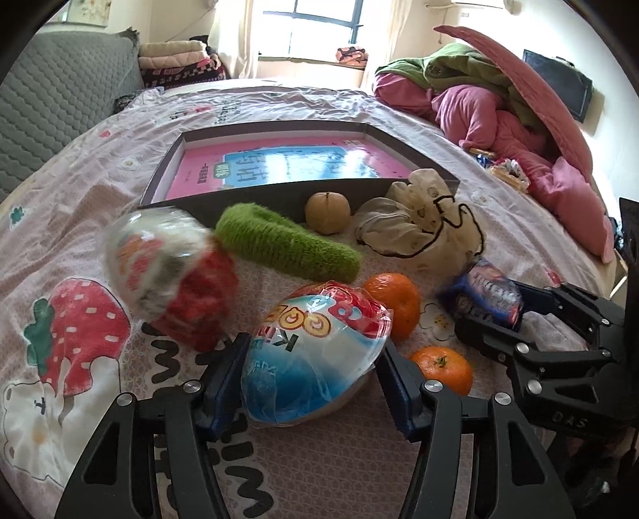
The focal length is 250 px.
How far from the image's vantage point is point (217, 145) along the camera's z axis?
0.30m

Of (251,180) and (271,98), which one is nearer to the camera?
(251,180)

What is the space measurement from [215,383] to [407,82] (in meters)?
1.11

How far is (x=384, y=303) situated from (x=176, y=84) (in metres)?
1.98

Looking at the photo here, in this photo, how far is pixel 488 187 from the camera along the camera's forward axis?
13.34 inches

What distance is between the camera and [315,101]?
0.58 m

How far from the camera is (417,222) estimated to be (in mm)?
163

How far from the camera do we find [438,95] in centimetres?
67.8

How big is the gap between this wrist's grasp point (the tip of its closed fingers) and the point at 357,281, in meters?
0.04

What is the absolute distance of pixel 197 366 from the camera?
0.353ft

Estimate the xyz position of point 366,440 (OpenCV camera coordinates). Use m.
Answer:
(0.022, 0.074, 0.090)

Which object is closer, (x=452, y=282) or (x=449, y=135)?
(x=452, y=282)

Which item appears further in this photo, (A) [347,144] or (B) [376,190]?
(A) [347,144]

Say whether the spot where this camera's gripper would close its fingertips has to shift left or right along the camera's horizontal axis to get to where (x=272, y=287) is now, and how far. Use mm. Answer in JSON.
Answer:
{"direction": "left", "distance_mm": 25}

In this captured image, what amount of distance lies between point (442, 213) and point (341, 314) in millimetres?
116

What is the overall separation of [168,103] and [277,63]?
225.9 centimetres

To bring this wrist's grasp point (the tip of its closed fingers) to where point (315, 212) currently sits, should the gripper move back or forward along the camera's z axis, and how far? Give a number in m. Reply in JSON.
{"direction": "forward", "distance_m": 0.038}

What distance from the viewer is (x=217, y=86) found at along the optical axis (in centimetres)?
92.9

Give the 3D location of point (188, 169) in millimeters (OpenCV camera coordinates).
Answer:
(-151, -125, 246)

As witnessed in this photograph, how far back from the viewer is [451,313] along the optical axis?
0.477 feet

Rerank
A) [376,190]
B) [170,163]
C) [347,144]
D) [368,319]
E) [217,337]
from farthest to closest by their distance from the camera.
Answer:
[347,144], [170,163], [376,190], [217,337], [368,319]

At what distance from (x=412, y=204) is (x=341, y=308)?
4.72 inches

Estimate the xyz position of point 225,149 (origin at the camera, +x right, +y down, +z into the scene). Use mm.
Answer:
(-123, -170, 291)

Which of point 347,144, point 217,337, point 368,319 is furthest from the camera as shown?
point 347,144

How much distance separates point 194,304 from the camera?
0.294ft

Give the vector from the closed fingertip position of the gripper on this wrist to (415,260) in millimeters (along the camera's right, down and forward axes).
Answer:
(64, -43, 18)

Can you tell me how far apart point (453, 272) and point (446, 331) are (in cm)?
4.1
